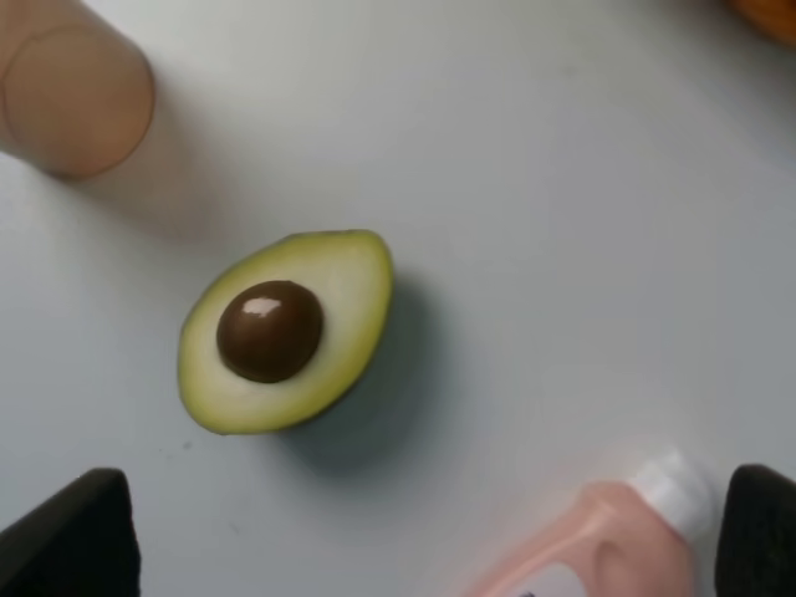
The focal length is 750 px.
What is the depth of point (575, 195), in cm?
28.1
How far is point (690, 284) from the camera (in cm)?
27.4
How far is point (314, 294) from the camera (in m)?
0.249
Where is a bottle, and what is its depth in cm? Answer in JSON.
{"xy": [598, 547], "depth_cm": 24.5}
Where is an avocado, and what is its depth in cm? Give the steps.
Pixel: (285, 330)
Edges: (179, 387), (392, 280)
Size in pixels = √((392 − 179)² + (387 − 280)²) = 238 px
Actual size ≈ 8.2 cm
Depth = focal length × actual size / size in pixels = 750 × 8.2 / 238 = 25.8 cm
